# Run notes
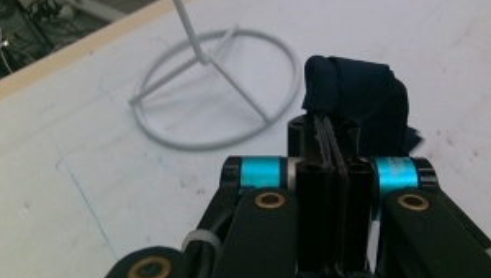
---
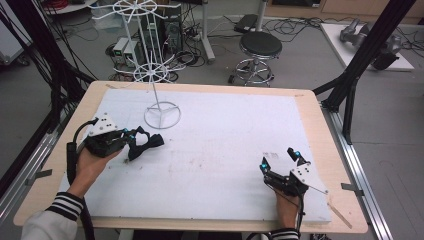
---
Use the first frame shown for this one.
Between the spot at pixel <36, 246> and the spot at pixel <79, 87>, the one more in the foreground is the spot at pixel <36, 246>.
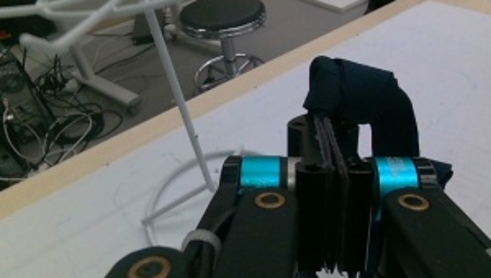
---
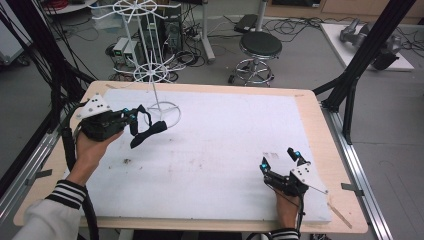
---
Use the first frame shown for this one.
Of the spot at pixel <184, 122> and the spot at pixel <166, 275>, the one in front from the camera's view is the spot at pixel <166, 275>.
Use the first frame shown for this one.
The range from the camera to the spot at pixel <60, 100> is 32.6 cm.
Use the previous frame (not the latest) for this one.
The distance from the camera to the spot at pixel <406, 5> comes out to 64.9 cm.
